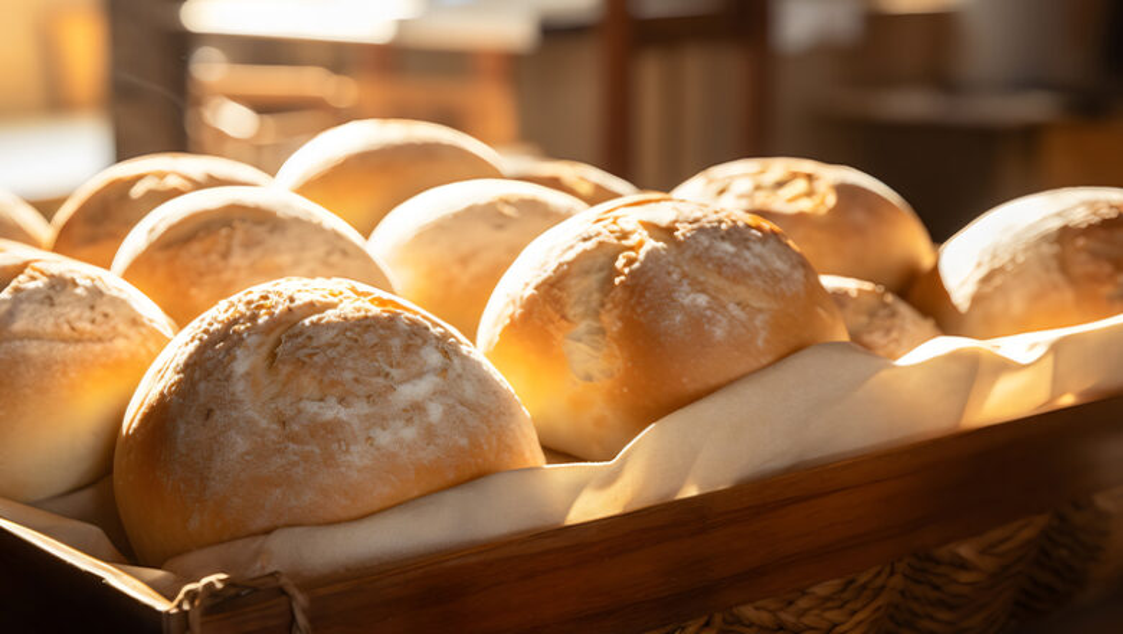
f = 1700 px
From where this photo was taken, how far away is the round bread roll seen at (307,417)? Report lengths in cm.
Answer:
It's 42.1 centimeters away.
